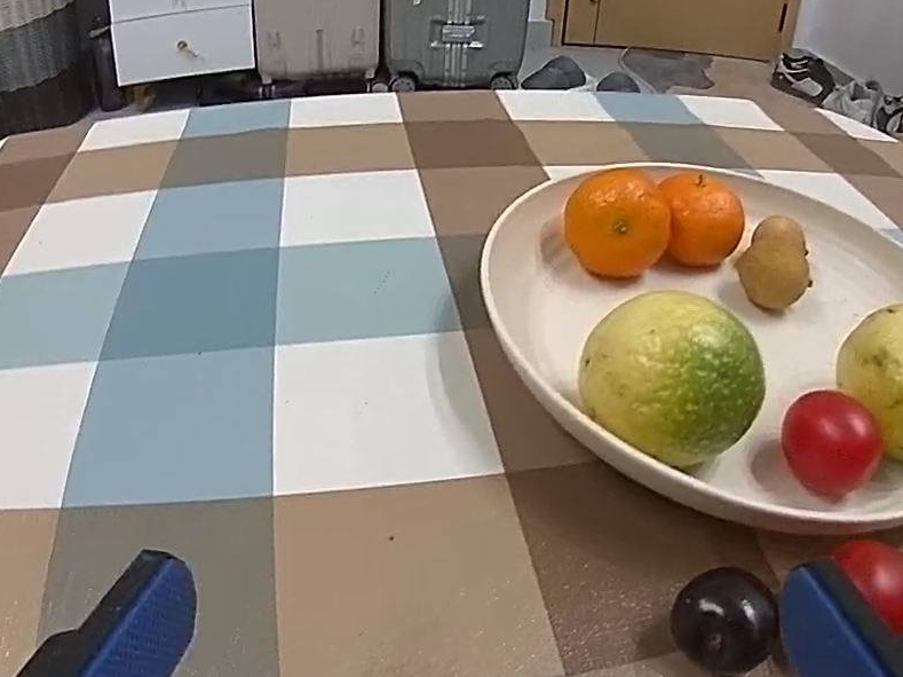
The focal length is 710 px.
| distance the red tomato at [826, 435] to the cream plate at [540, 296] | 6 inches |
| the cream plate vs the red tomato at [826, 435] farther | the cream plate |
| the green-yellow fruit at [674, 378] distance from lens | 8 inches |
